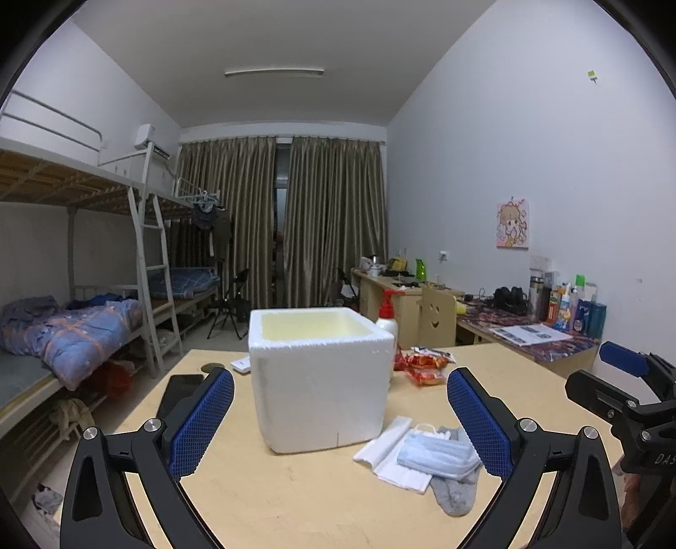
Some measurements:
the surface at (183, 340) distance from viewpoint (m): 2.47
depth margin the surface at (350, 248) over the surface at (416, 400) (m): 3.29
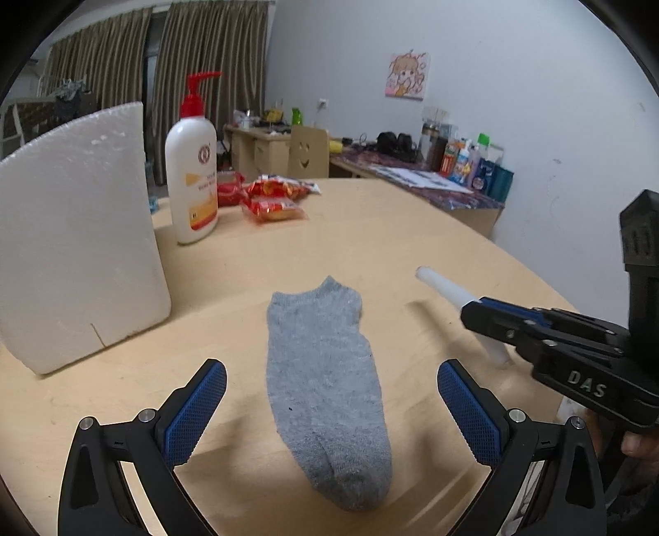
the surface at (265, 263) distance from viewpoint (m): 0.25
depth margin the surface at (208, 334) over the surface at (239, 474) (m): 0.07
